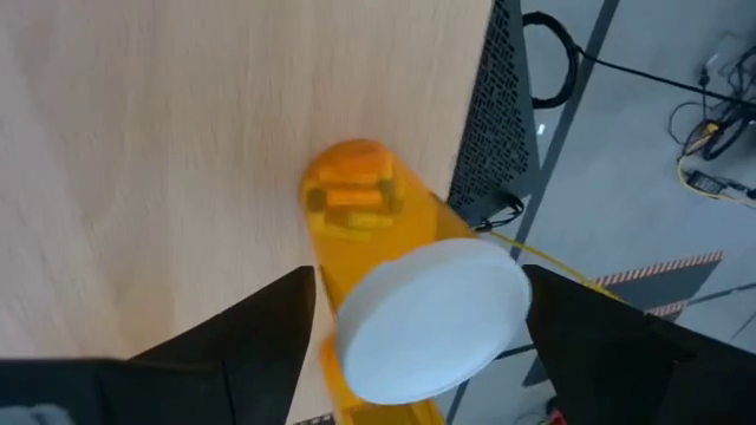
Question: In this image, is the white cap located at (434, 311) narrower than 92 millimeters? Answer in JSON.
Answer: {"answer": true}

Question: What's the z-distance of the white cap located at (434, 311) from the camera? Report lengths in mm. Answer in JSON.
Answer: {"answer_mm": 75}

